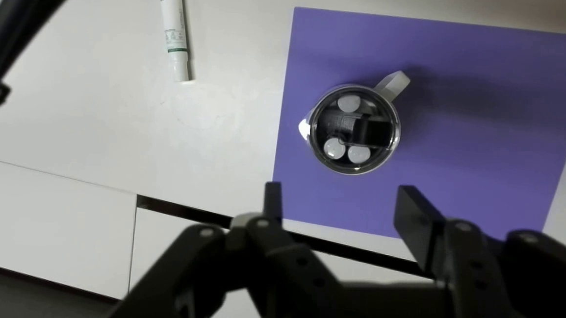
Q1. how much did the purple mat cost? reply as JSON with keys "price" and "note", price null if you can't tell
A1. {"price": null, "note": "can't tell the mat's price from a photo"}

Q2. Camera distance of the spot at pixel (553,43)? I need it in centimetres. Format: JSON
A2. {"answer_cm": 38.9}

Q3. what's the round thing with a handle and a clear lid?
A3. a mug

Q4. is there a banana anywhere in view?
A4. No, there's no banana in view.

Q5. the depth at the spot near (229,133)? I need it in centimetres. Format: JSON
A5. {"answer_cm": 45.7}

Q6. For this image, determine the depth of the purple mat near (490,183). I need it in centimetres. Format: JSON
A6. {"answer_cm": 42.9}

